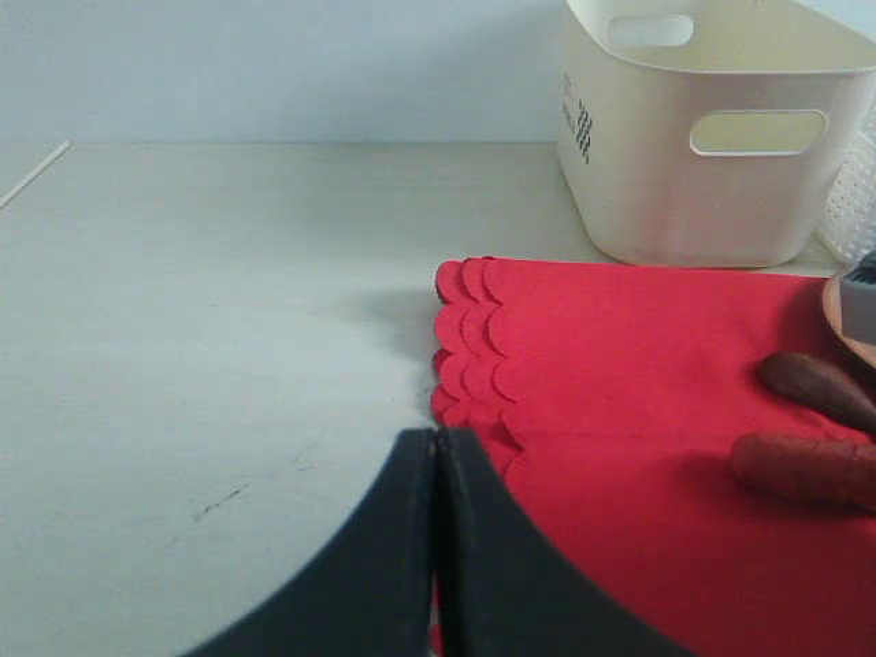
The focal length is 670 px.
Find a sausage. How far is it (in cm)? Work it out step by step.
Position in the image: (791, 468)
Edge pixels: (799, 501), (809, 439)
Apparent size = sqrt((809 - 799)^2 + (501 - 439)^2) = 63 px
Actual size ≈ 2.8 cm
Depth = focal length * actual size / apparent size = 670 * 2.8 / 63 = 29.8 cm
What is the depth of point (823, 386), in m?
0.36
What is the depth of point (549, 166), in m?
0.62
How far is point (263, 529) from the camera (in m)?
0.31
